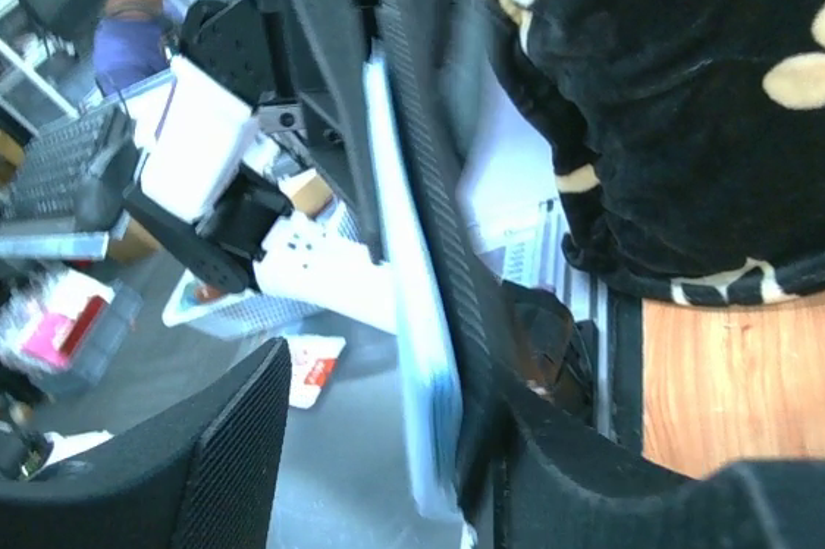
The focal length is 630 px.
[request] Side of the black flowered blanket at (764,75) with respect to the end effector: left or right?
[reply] Right
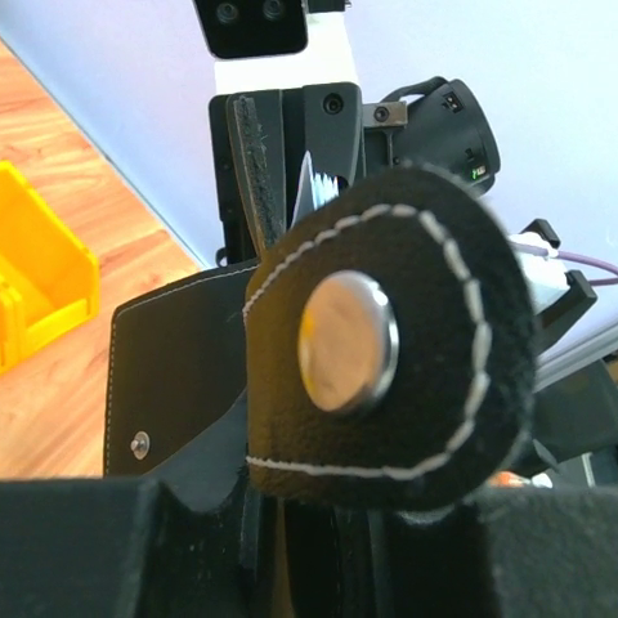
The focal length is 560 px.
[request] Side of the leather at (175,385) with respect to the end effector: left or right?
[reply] Left
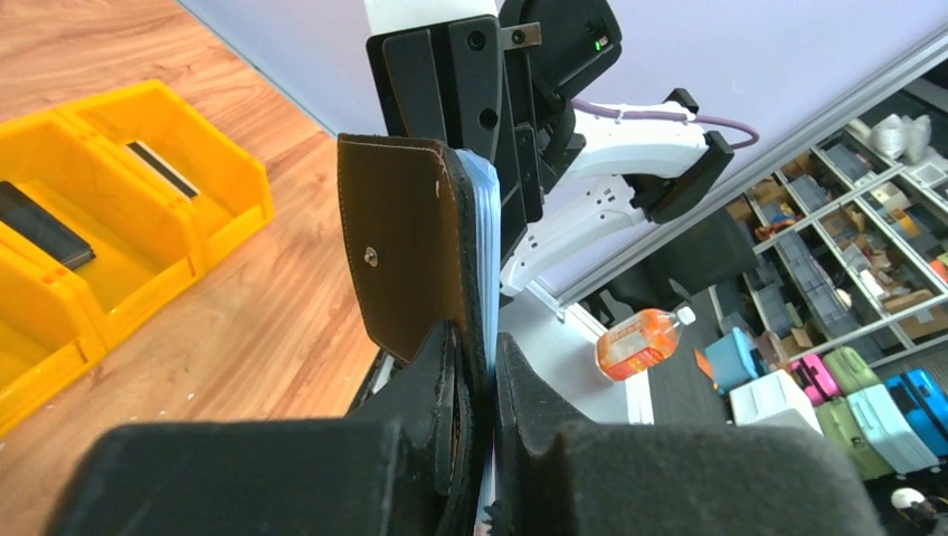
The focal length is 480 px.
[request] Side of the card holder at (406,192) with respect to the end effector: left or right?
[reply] Left
